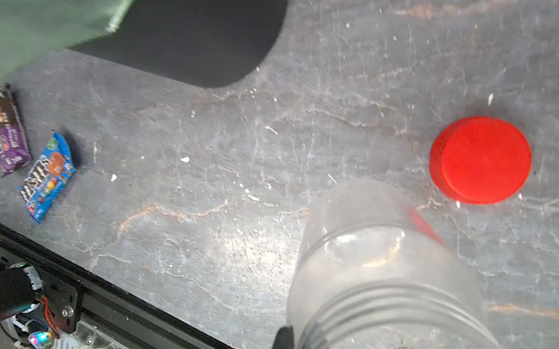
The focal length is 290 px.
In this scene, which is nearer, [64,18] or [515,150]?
[64,18]

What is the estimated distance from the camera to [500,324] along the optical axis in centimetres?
24.5

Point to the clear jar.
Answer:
(386, 277)

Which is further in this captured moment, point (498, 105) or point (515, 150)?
point (498, 105)

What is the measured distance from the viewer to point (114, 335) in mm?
417

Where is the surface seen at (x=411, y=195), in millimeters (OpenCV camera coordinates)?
(126, 18, 266)

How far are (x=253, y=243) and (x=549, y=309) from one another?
0.282m

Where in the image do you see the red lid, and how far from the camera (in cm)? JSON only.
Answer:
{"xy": [482, 161], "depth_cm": 21.9}

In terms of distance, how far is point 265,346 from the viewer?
1.094 ft

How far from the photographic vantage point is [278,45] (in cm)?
30.5

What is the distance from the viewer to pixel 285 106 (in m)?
0.307

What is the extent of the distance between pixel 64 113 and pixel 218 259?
297 mm

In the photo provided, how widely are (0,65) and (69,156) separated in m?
0.297

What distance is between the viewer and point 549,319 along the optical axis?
231 millimetres

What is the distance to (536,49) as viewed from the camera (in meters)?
0.224

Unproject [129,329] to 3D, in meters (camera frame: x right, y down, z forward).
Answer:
(-0.202, 0.197, 0.407)

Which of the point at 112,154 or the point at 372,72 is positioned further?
the point at 112,154

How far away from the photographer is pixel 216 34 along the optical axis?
23.4cm

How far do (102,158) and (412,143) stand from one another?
389mm
